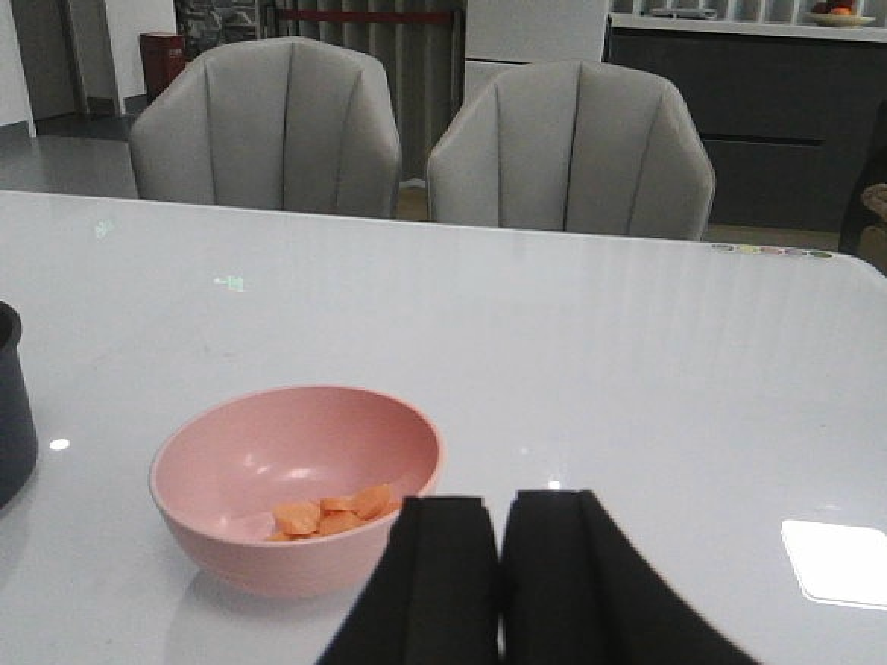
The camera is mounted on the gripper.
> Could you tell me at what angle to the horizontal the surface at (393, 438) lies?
72 degrees
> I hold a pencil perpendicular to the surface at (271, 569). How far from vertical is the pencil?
78 degrees
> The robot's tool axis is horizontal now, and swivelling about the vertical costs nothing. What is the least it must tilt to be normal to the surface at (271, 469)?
40 degrees
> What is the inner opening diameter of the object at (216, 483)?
0.133 m
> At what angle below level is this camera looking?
25 degrees
